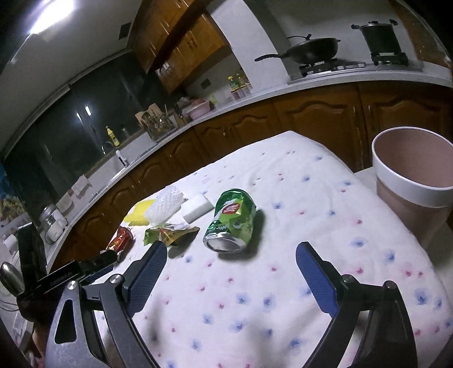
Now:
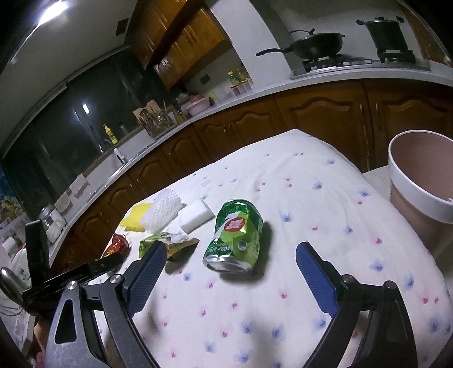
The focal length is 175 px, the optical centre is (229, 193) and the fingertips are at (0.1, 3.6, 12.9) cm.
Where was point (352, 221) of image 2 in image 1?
[335, 206]
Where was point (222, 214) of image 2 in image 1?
[220, 202]
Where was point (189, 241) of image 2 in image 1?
[191, 229]
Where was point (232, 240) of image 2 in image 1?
[228, 220]
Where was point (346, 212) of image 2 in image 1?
[331, 199]
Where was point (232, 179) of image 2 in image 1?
[230, 176]
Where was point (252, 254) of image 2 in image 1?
[246, 232]
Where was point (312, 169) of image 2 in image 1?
[303, 164]
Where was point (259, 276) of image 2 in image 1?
[253, 254]
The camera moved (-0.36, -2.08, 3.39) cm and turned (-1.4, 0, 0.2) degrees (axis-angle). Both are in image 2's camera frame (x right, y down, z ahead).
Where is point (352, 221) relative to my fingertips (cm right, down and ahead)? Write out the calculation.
Match in image 1: (335, 206)
Lens distortion: too large to triangulate
Estimated depth ≈ 16.6 cm
Right of the camera ≈ 14.4 cm
Down from the camera ≈ 3.3 cm
Offset = (right, down, depth) - fingertips = (14.4, 3.3, 16.6) - (0.1, 3.6, 12.9) = (14.3, -0.3, 3.7) cm
If I closed now, would that point be between the fingertips? no
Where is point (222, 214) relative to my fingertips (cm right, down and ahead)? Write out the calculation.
Match in image 1: (220, 202)
Lens distortion: small
With the camera's turn undone = (220, 202) rotated by (1.4, 0, -0.2) degrees = (220, 198)
Disparity in y = 198 - 214 = -16 px
Pixels from centre = 198 - 193 = 5 px
Depth = (focal length · move down - pixels from centre · move ahead) / disparity = (175 · (-2.08) - 5 · 3.39) / (-16) = (-364 - 16.95) / (-16) = -380.95 / (-16) = 23.8 cm
Right of the camera = (x - centre x) · depth / focal length = (222 - 229) · 23.8 / 175 = -1.0 cm
Down from the camera = (y - centre y) · depth / focal length = (214 - 193) · 23.8 / 175 = 2.9 cm
Offset = (right, down, depth) - fingertips = (-1.0, 2.9, 23.8) - (0.1, 3.6, 12.9) = (-1.1, -0.7, 10.9) cm
If I closed now, would that point be between the fingertips? no
